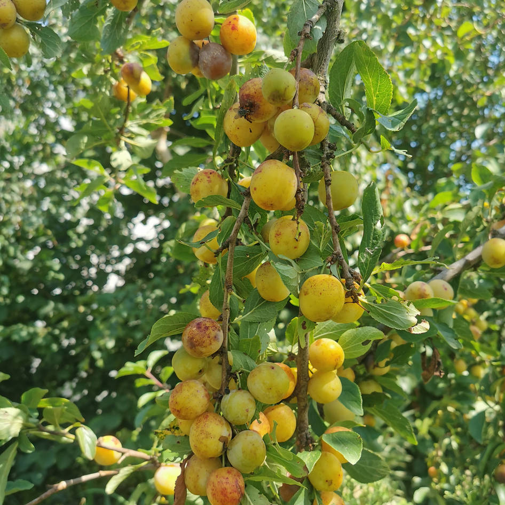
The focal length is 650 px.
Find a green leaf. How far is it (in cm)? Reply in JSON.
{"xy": [370, 231], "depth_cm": 39.5}
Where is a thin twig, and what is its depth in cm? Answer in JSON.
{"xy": [230, 285], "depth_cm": 39.0}
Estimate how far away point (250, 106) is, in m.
0.38
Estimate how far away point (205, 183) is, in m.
0.44
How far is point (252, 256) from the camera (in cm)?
41.5
